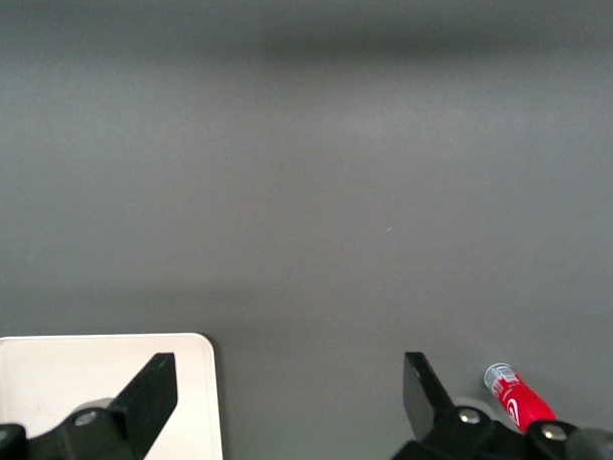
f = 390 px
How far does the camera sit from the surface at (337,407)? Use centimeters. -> 63.8 centimeters.
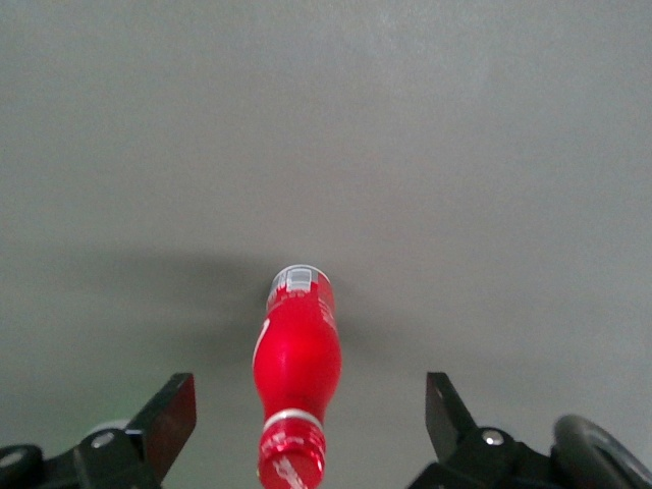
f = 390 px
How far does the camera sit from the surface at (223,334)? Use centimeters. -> 33.4 centimeters.
